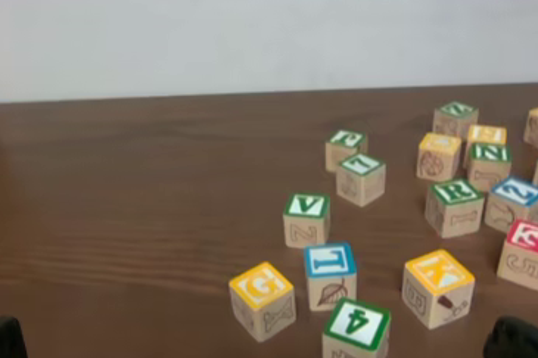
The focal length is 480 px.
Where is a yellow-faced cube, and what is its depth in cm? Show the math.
Location: (439, 148)
Endpoints: (419, 155), (457, 160)
Size in the image = sqrt((457 - 419)**2 + (160 - 155)**2) = 38 px
True size ~ 3.1 cm
Depth = focal length * true size / size in the image = 480 * 3.1 / 38 = 39.2 cm
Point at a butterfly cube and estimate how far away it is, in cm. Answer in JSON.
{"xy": [360, 321], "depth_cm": 26.3}
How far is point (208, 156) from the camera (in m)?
0.497
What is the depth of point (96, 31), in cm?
62.2
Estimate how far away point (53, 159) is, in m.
0.531
